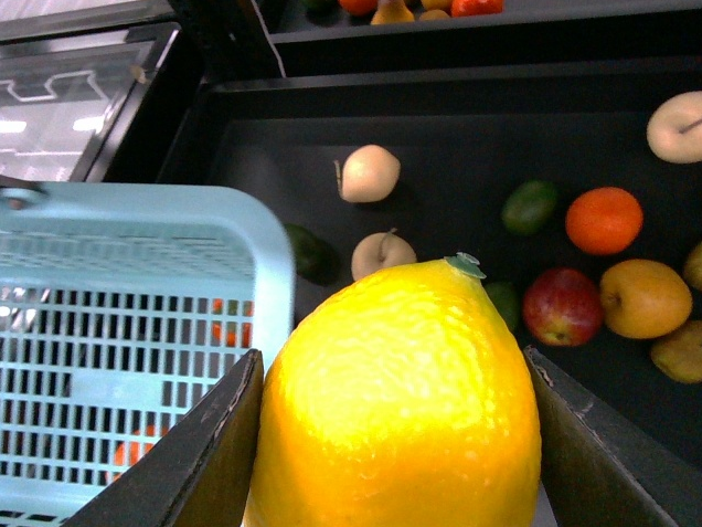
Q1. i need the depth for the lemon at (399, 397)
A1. 74 mm.

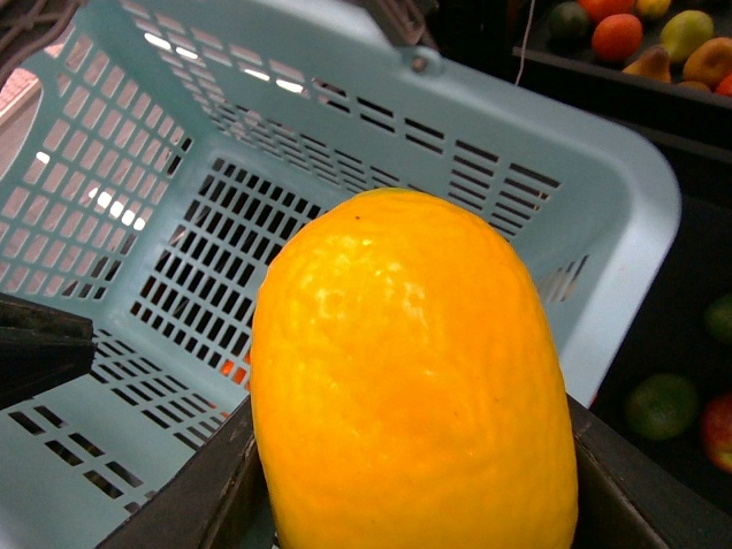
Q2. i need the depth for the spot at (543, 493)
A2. 61 mm.

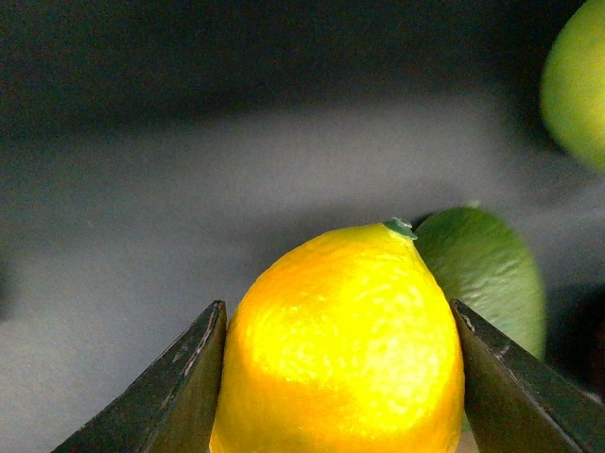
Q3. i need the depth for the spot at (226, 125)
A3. 181 mm.

